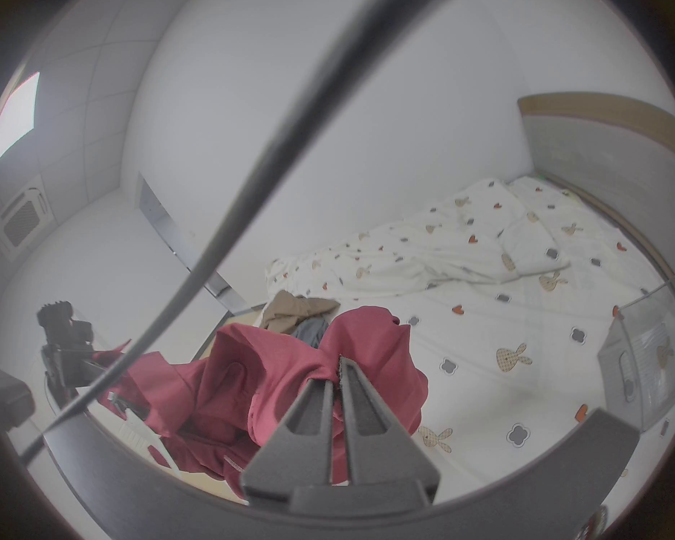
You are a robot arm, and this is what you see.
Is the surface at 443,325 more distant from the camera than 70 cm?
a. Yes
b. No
b
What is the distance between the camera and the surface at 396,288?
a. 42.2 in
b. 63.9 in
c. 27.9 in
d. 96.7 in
c
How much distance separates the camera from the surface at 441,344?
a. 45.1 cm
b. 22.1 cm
a
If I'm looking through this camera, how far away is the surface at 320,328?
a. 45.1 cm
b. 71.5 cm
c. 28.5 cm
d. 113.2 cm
b
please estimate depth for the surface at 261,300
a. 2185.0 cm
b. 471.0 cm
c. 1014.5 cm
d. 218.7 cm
d
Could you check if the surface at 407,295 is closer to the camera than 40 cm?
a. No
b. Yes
a
